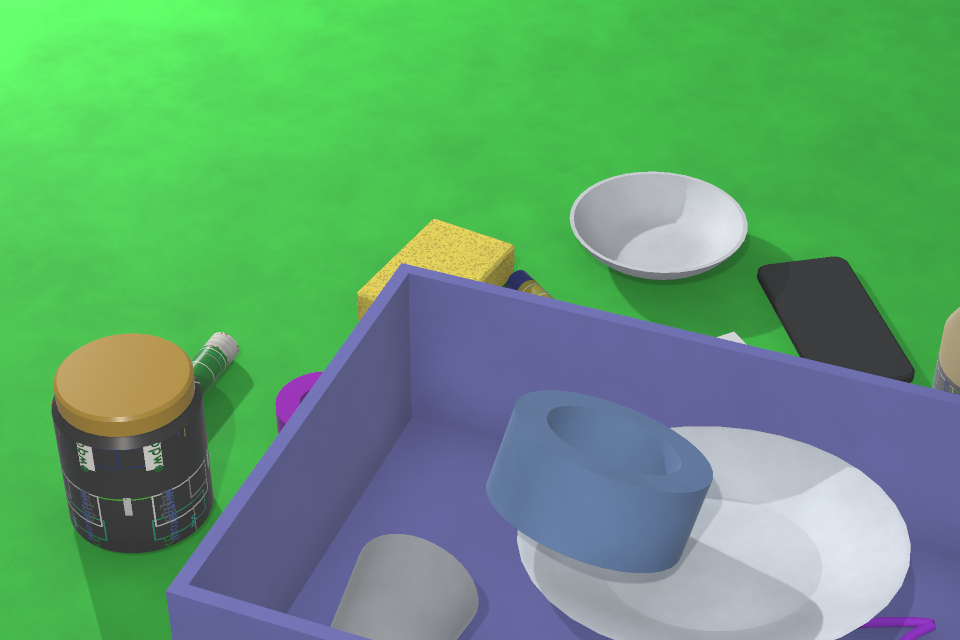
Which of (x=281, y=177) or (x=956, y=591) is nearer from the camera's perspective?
(x=956, y=591)

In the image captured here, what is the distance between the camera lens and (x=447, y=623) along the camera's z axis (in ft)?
3.32

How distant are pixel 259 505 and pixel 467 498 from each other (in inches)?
7.52

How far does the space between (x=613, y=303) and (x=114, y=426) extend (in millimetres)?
407

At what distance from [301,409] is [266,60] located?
0.61 m

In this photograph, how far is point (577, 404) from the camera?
1025 millimetres

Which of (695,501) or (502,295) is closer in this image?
(695,501)

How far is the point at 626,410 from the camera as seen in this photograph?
1.04m

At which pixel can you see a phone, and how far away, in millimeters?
(833, 317), 1298 millimeters

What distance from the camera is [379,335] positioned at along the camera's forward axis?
3.684 feet

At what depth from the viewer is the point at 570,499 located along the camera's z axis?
949 millimetres

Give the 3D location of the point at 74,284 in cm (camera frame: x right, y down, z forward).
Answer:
(-29.0, -2.5, 133.6)

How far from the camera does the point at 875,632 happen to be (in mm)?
1073

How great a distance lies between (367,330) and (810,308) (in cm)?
36.1

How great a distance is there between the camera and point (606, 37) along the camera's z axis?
1.62 meters

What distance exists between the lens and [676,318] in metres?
1.31

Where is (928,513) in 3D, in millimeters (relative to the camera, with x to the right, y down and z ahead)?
(265, 114, 1106)
